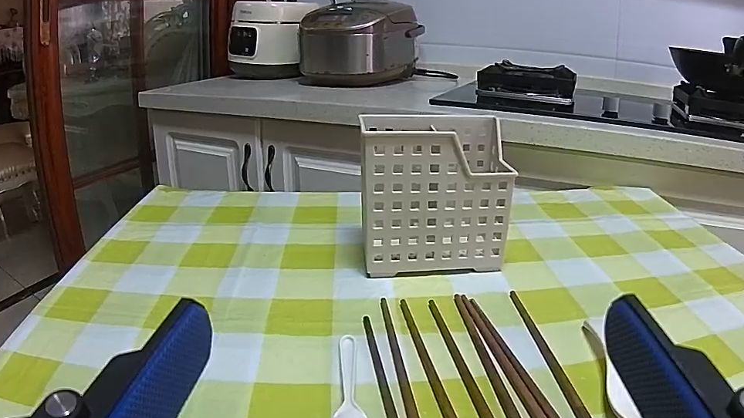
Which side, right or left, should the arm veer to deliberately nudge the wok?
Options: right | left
right
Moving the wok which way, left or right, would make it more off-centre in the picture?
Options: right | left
right
